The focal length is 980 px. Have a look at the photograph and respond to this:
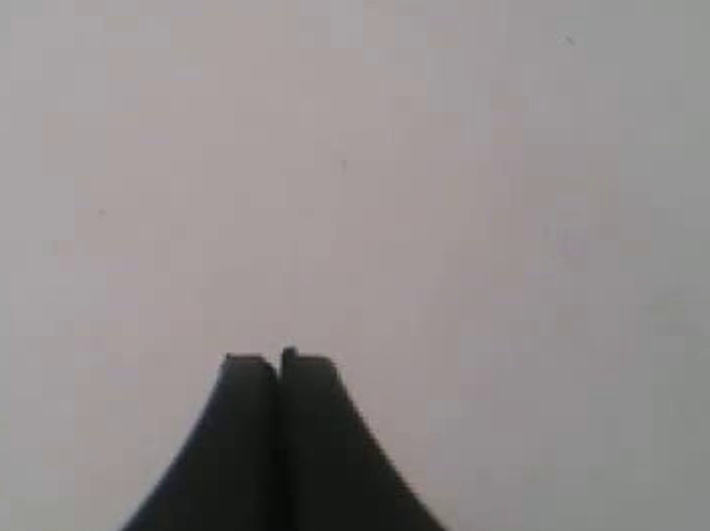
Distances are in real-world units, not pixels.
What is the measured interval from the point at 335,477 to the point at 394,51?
0.322 metres

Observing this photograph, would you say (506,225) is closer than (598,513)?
No

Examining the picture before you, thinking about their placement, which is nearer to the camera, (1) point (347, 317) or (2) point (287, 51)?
(1) point (347, 317)

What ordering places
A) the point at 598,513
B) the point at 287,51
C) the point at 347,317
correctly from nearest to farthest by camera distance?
the point at 598,513 → the point at 347,317 → the point at 287,51

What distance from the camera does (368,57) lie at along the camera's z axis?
39.0 cm

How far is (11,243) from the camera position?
1.007ft

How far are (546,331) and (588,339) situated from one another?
1.2 centimetres

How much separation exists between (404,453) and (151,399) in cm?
6.9

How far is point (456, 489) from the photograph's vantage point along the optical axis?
0.260 m

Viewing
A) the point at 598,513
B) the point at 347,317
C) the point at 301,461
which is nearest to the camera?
the point at 301,461

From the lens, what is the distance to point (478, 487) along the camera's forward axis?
0.858 feet

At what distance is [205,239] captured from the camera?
1.032 ft

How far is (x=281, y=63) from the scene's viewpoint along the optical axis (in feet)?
1.261

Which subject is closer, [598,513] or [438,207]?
[598,513]

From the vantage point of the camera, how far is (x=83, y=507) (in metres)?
0.248

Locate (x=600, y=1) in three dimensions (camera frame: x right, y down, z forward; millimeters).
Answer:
(105, -114, 427)

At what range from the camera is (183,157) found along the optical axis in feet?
1.120

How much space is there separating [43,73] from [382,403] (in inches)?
7.64

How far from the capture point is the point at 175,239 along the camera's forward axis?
0.314 m

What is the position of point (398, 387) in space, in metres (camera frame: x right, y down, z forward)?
(0.012, 0.033, 0.280)

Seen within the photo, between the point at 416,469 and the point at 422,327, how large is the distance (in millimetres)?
48

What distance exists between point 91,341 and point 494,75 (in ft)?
0.630

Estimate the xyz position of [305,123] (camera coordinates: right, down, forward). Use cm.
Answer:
(-1.8, -5.2, 35.9)
